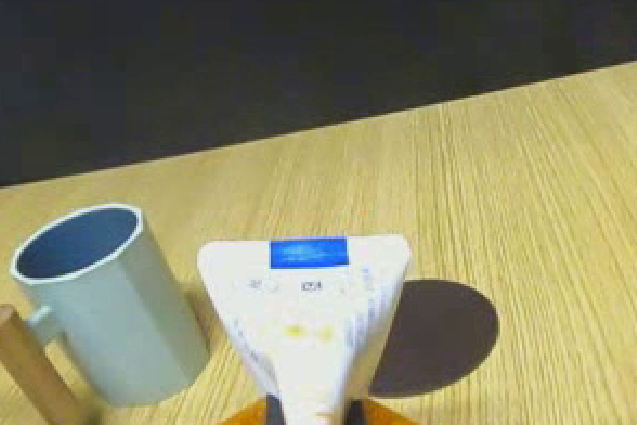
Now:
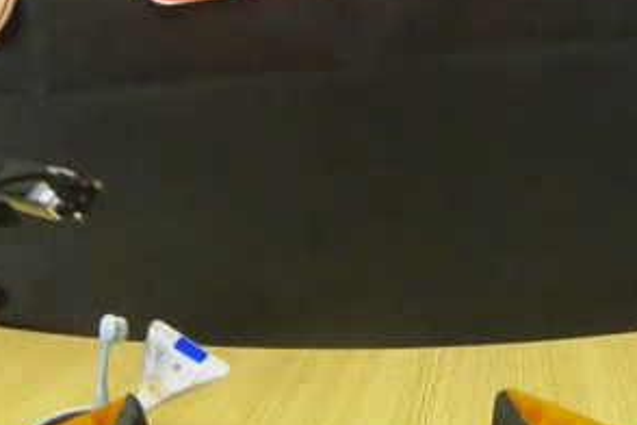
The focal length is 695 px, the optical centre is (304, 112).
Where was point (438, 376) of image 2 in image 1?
[449, 129]
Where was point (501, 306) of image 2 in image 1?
[501, 46]
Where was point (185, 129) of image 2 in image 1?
out of view
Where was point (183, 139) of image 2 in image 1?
out of view
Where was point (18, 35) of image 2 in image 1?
out of view
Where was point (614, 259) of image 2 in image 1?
out of view
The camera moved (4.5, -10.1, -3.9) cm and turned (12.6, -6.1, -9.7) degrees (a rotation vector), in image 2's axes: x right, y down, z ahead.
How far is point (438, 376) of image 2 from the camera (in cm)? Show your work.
Match in image 1: (449, 129)
Lens distortion: too large to triangulate
Estimated depth ≈ 54.6 cm
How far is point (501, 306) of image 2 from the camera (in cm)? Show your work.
Match in image 1: (501, 46)
Lens distortion: too large to triangulate
Estimated depth ≈ 57.0 cm
